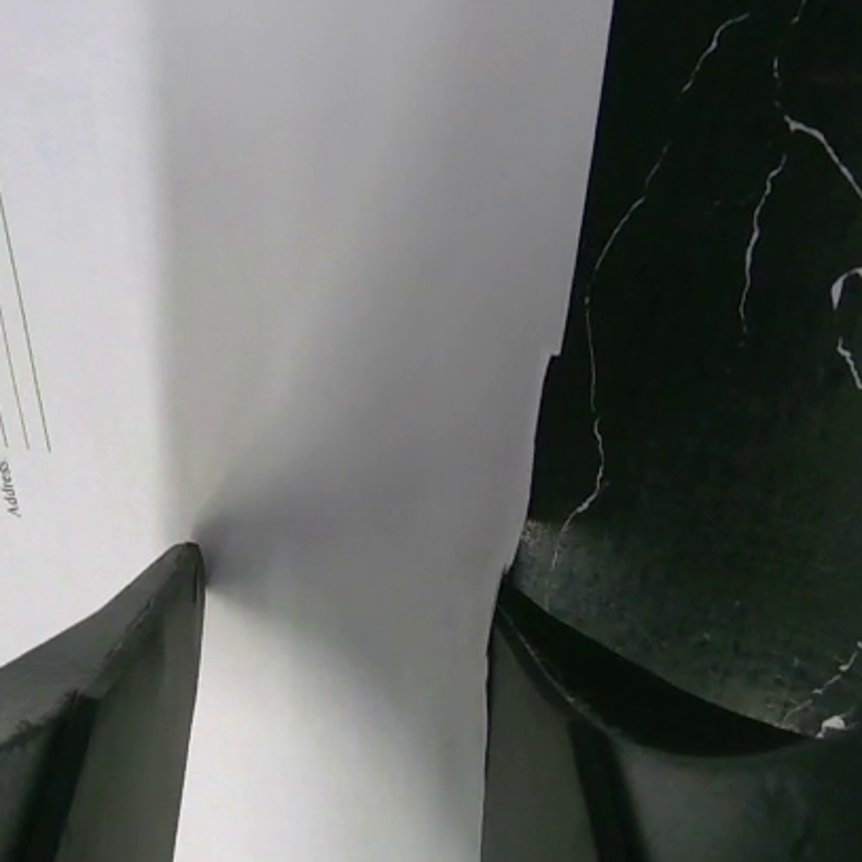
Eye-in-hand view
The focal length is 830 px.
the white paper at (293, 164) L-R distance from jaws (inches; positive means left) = 0.2
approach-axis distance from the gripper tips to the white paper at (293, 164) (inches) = 1.8
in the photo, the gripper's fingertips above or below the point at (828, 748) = above
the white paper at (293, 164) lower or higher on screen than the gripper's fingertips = higher
